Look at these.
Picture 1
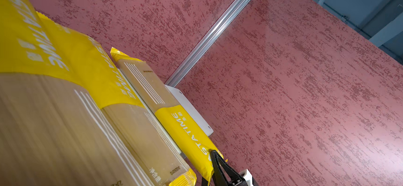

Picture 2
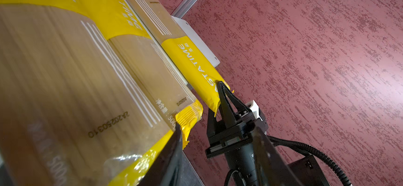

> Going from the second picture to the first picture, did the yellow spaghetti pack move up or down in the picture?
Down
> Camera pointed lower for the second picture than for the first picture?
Yes
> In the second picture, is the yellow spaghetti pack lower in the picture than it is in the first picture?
No
